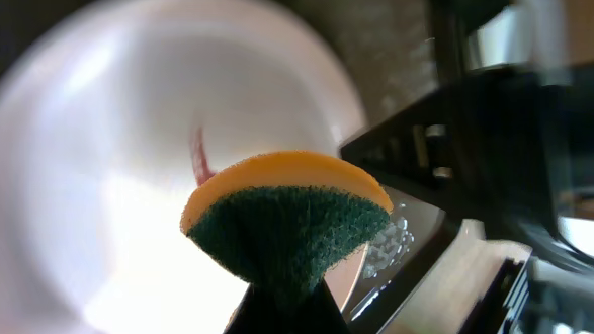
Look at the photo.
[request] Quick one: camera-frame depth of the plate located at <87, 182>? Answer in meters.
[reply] I'd estimate 0.126 meters.
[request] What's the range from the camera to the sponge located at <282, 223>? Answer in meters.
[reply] Around 0.075 meters.
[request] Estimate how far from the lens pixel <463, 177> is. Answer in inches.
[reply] Depth: 6.1 inches.
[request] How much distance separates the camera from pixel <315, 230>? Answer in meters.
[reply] 0.077 meters or so.
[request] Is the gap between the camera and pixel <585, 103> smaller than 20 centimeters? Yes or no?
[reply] yes
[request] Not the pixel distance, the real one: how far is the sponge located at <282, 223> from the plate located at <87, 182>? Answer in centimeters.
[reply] Somewhere around 9.3 centimeters.
